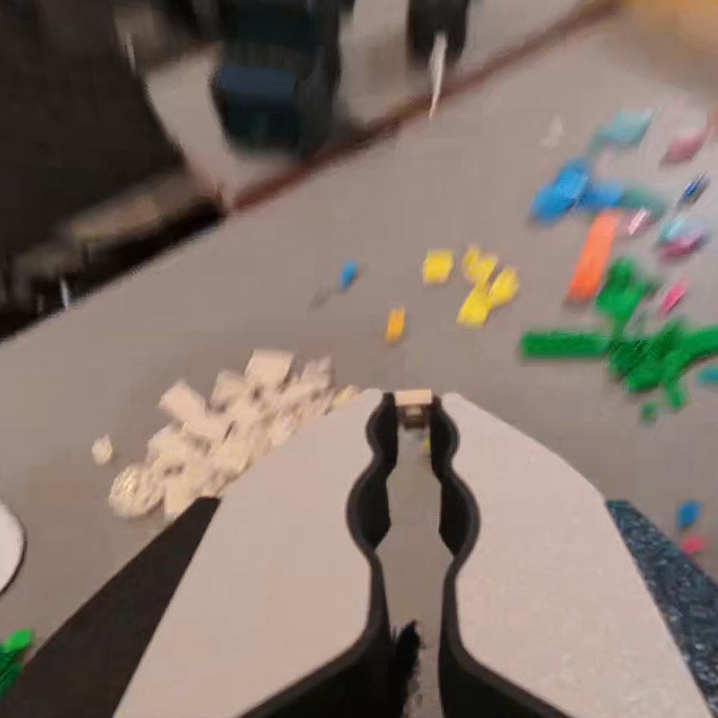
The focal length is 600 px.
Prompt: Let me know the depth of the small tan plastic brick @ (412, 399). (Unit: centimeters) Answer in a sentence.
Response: From where the picture was taken, the small tan plastic brick @ (412, 399) is about 13.5 centimeters away.

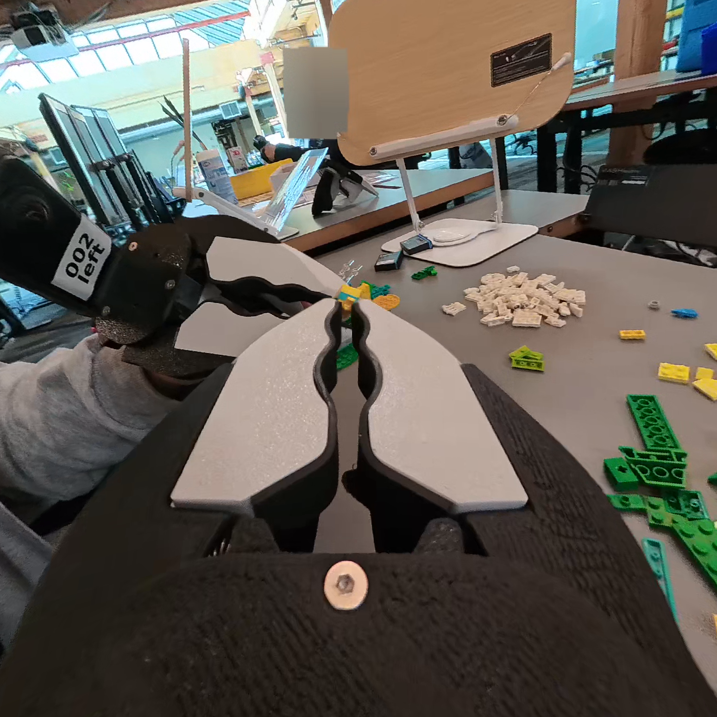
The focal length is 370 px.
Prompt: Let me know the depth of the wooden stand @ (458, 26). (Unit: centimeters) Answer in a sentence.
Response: From where the picture was taken, the wooden stand @ (458, 26) is about 45.8 centimeters away.

